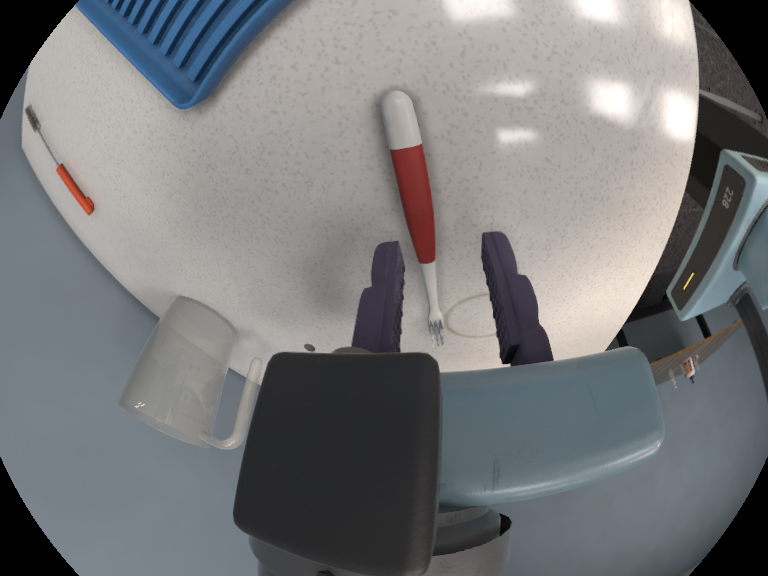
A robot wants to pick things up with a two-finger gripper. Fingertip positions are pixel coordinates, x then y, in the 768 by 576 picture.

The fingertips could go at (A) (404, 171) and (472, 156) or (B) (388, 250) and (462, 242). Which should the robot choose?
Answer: B

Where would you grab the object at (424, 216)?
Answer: [[395, 251], [454, 246]]

